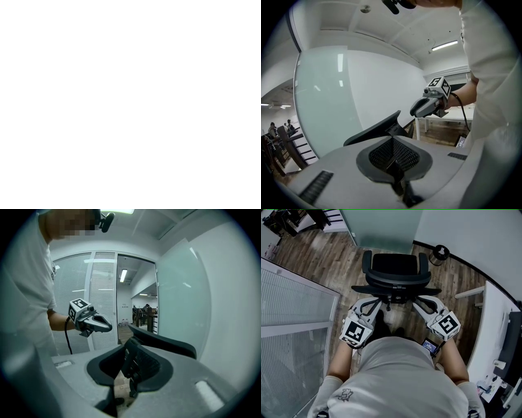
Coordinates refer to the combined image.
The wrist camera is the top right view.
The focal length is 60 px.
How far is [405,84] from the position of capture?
96.58 inches

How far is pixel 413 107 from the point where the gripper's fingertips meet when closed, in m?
0.15

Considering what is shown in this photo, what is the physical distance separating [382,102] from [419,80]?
293.7cm

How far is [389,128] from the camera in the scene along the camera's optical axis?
0.24 meters

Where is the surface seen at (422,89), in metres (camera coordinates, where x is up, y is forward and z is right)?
(0.971, 3.582, 1.928)

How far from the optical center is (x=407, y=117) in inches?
94.11

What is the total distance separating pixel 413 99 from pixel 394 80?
1284 millimetres

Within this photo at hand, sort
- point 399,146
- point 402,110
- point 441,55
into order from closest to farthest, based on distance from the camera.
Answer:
point 399,146 → point 402,110 → point 441,55

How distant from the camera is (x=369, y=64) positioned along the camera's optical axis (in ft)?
5.01

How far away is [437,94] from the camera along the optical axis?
192 millimetres

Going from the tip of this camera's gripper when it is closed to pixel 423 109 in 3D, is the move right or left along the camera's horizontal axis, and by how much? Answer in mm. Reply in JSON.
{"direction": "right", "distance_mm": 91}

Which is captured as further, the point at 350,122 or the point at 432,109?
the point at 350,122

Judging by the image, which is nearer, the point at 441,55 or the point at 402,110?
the point at 402,110

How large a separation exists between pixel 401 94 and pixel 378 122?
1291 millimetres

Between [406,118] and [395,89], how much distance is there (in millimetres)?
1192

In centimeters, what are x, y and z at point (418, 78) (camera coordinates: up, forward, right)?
(155.4, 335.2, 156.0)

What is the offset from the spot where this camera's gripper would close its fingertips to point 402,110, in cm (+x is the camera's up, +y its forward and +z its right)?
(-17.5, 211.2, 38.3)

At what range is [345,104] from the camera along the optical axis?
39.96 inches

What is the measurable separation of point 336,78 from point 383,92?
119.6 centimetres

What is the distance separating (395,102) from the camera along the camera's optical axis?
2.03 meters

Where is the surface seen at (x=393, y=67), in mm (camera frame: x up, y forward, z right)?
(1419, 2120, 49)

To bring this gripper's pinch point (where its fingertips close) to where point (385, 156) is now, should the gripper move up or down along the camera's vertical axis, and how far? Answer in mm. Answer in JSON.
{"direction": "down", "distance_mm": 29}

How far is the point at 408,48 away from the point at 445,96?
4.33 m

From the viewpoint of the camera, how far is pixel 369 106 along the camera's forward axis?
145.2 cm

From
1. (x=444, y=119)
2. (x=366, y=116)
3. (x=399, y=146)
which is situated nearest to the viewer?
(x=399, y=146)

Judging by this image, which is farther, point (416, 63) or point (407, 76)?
point (416, 63)

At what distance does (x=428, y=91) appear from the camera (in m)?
0.23
